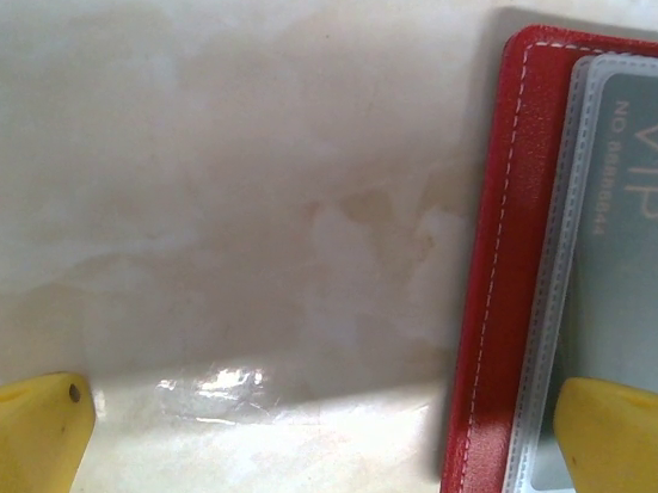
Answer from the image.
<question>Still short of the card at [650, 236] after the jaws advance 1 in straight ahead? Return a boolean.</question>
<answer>False</answer>
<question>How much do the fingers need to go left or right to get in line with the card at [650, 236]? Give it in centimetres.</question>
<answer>Right 6 cm.</answer>
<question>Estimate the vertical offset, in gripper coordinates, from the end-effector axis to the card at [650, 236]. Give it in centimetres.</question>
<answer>Up 3 cm.</answer>
